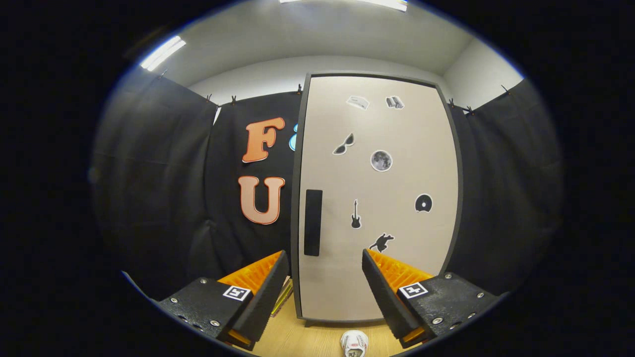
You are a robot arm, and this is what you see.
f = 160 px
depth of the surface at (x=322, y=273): 29.4 centimetres
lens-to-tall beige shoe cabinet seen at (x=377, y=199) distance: 28.8 centimetres
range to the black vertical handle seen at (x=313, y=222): 28.9 centimetres
